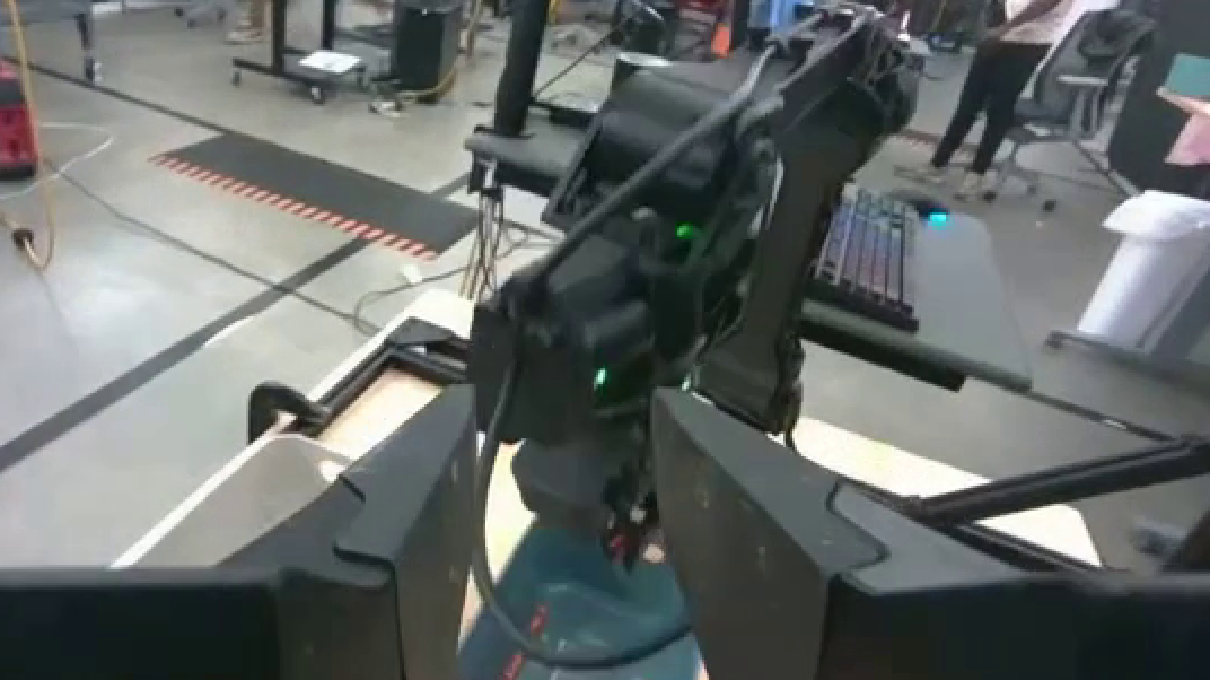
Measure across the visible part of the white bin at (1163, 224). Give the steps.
Actual size ≈ 61.7 cm
Edge pixels: (1133, 345), (1172, 195)
Size in pixels = √((1172 − 1133)² + (345 − 195)²) = 155 px
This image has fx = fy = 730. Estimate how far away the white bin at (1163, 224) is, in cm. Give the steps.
Distance from the camera = focal length × actual size ÷ size in pixels = 730 × 61.7 ÷ 155 = 290.6 cm
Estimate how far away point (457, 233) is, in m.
3.043
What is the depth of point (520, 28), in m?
1.048
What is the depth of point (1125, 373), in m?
2.843
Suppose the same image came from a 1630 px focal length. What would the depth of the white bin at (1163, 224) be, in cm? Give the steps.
Distance from the camera = focal length × actual size ÷ size in pixels = 1630 × 61.7 ÷ 155 = 648.8 cm
